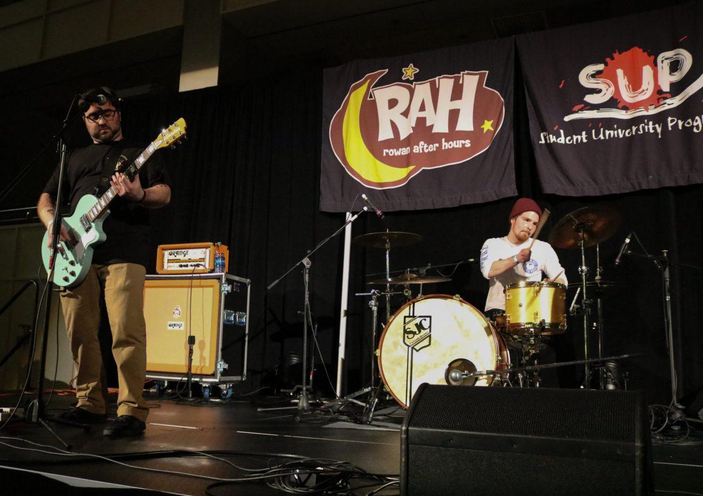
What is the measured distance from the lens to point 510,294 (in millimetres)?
3701

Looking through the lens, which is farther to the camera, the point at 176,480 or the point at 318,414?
the point at 318,414

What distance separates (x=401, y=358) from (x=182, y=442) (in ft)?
6.05

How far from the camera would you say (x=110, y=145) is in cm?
295

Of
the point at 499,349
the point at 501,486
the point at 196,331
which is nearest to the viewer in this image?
the point at 501,486

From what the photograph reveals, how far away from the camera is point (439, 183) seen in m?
5.07

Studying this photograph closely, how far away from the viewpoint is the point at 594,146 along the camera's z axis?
4555mm

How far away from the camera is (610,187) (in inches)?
176

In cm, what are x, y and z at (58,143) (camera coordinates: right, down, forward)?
(-140, -50, 270)

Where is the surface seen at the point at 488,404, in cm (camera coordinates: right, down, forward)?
(33, 38, 137)

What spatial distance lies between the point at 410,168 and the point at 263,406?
8.02 ft

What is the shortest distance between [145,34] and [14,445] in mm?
4977

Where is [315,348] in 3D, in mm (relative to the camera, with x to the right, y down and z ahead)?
(-347, 967, 5434)

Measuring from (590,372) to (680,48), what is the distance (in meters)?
2.60

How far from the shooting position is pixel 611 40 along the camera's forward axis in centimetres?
462

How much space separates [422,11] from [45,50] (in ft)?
14.4

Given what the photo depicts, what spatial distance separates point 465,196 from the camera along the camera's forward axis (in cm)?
495

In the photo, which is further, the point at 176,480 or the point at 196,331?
the point at 196,331

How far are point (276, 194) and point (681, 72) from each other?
3778 mm

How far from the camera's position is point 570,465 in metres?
1.19

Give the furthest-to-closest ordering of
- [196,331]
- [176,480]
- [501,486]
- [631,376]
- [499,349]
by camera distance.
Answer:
[196,331], [631,376], [499,349], [176,480], [501,486]

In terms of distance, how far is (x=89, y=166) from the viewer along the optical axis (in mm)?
2904

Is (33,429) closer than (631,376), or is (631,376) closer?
(33,429)
